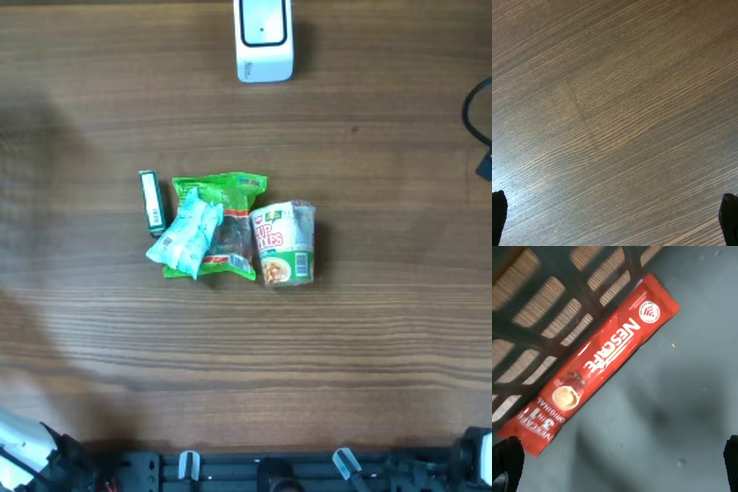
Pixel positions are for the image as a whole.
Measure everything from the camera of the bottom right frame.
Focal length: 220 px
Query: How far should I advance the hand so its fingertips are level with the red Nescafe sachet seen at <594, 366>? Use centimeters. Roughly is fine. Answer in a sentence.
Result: Only counting the approach direction, the red Nescafe sachet seen at <594, 366> is forward of the fingertip plane by 7 centimeters.
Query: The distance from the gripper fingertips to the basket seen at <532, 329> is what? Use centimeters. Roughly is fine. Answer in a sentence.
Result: The separation between the fingertips and the basket seen at <532, 329> measures 7 centimeters.
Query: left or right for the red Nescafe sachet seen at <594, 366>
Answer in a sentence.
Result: Relative to the end effector, the red Nescafe sachet seen at <594, 366> falls on the left.
